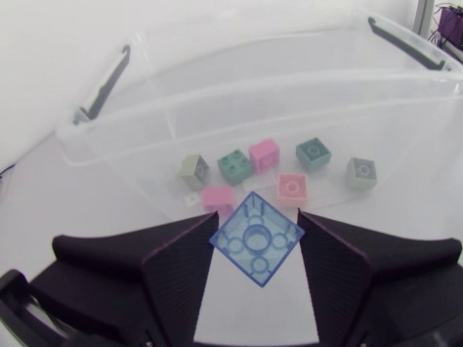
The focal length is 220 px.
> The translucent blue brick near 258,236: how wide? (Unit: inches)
1.2 inches.
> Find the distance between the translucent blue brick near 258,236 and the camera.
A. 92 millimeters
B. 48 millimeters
A
